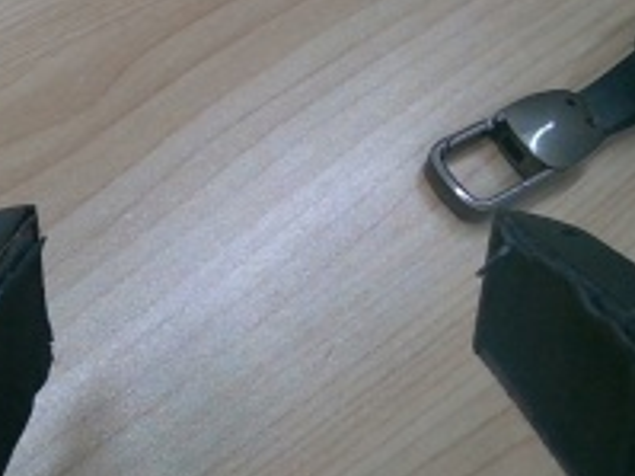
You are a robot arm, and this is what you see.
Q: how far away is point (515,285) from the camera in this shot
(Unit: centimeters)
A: 10.0 cm
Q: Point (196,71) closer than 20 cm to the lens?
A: yes
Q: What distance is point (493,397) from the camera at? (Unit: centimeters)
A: 14.8 cm
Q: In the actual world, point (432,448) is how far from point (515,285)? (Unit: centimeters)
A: 5.3 cm
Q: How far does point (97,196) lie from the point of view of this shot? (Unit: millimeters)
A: 150 mm
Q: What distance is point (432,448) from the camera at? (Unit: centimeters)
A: 14.0 cm
